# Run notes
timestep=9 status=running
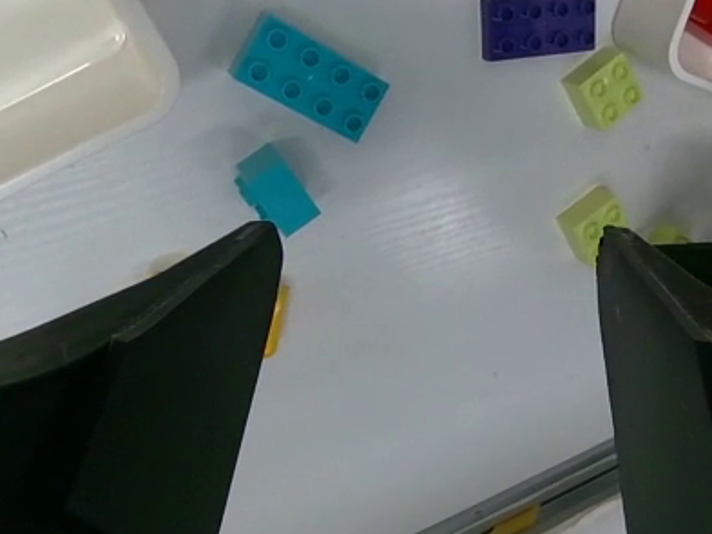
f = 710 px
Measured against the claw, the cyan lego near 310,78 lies left.
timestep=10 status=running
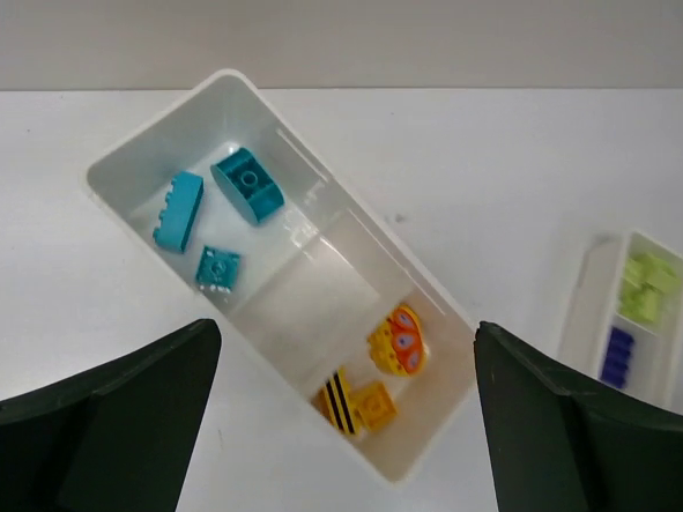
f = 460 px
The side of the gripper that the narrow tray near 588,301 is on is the right.
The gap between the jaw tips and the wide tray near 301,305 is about 0.273 m.
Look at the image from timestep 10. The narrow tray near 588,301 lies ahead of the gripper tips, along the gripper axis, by 0.213 m.
